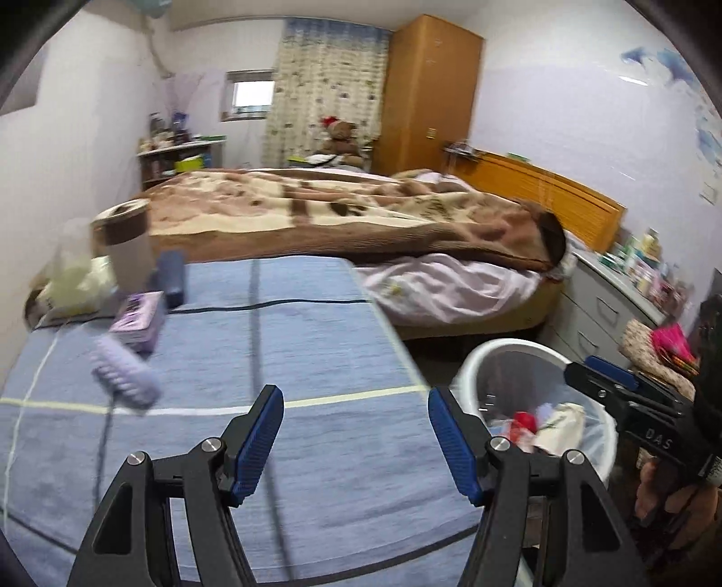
How far away does the blue cloth @ (289, 361) sit from the point where this was shot, in inches? Answer: 11 inches
If you stretched a string from the spot at (388, 532) straight to the spot at (170, 138), how long would it be, in inches? Answer: 109 inches
Give the pixel coordinates of a purple box. Answer: (136, 319)
